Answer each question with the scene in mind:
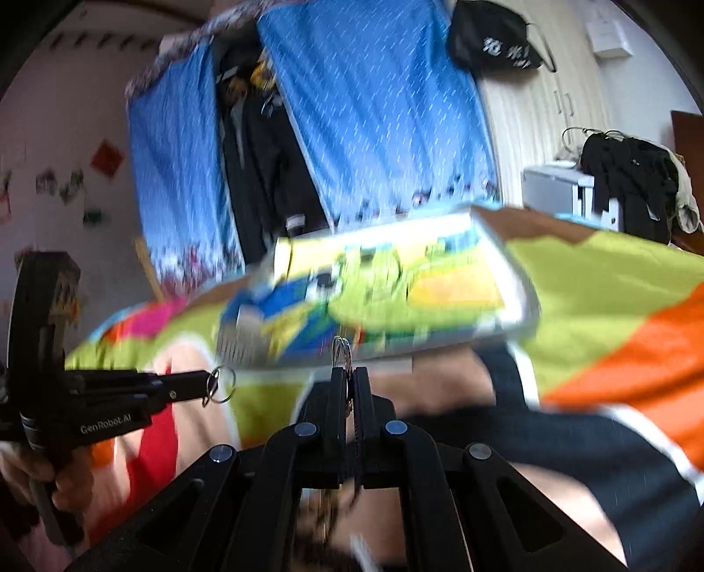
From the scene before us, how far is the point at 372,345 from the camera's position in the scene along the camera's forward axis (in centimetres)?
27.6

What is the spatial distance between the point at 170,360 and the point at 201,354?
0.238 feet

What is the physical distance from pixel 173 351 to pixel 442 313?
1.285 ft

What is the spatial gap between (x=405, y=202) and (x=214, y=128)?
32.60 inches

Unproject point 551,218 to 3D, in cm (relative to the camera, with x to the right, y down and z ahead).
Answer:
(37.2, -16.0, 37.1)

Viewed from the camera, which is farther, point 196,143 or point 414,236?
point 196,143

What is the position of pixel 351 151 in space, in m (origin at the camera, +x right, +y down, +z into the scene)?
(0.015, -0.556, 0.856)

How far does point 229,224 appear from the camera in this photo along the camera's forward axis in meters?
1.043

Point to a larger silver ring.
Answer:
(343, 346)

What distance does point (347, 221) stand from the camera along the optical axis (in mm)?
962

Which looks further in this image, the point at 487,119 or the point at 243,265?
the point at 243,265

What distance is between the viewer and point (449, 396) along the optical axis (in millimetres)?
229

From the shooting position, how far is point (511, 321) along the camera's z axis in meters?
0.206

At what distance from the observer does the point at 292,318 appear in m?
0.347

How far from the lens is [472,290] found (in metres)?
0.293

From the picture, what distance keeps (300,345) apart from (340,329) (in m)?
0.050

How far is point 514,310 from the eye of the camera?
248 mm

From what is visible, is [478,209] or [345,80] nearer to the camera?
[478,209]
